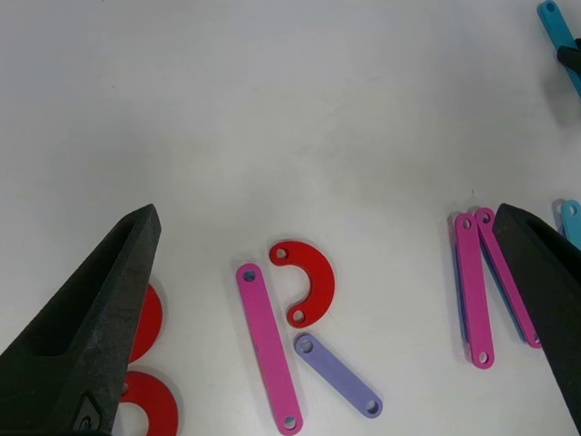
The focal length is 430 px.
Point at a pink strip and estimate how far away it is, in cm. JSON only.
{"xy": [249, 273], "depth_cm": 33.2}
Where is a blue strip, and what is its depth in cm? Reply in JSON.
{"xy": [554, 22], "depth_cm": 42.3}
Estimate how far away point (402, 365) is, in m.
0.349
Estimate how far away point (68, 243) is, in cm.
31.4
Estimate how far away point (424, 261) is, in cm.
36.6
